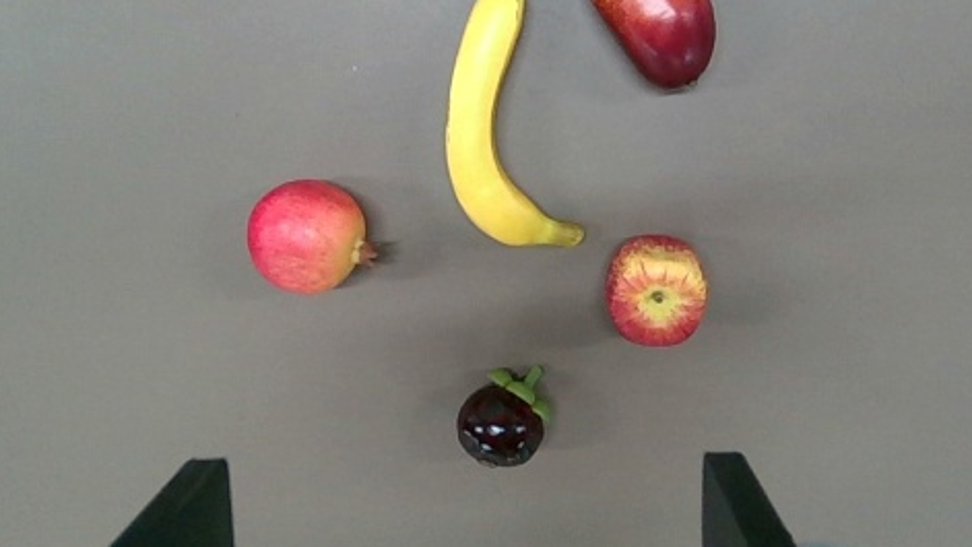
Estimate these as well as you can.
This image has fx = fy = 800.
Quick one: in the hand's frame, is the curved yellow banana up or down from the tool line, and how far?
up 1.1 cm

How far forward is the curved yellow banana, measured from the fingertips along where the gripper points?
37.8 cm

distance gripper fingertips→the apple located at (655,275)?
35.9 cm

